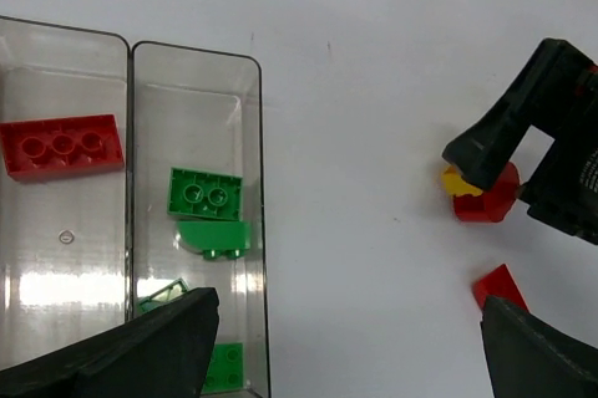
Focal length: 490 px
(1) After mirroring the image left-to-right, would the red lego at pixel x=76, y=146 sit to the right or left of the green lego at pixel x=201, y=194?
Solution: Right.
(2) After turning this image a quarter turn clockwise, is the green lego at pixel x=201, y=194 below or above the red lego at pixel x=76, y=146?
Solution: Below.
